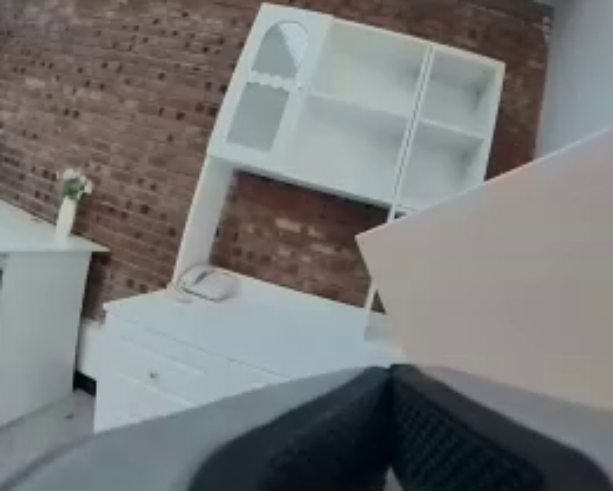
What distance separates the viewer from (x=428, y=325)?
26.0 centimetres

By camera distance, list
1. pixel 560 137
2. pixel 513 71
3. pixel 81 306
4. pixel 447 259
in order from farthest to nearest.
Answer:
pixel 81 306 → pixel 513 71 → pixel 560 137 → pixel 447 259

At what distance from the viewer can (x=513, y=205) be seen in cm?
21.6

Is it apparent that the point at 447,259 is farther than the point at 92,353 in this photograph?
No

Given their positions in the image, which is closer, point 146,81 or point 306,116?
point 306,116

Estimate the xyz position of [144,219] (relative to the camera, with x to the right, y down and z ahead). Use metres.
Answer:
(-0.781, -0.111, 1.700)

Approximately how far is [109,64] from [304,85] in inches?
49.38

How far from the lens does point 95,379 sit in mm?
1741

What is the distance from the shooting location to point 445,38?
1422mm

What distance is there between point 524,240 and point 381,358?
0.933 m

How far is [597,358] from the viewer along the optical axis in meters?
0.201

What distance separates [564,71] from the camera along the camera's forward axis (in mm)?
1170

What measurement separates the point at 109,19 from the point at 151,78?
0.551 m

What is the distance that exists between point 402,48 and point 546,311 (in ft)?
4.409

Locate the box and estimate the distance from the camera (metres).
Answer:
[546, 271], 0.210 metres

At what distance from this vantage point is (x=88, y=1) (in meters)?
1.770

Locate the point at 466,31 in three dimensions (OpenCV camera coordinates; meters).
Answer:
(0.741, -1.040, 1.401)

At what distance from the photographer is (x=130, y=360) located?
99.0cm
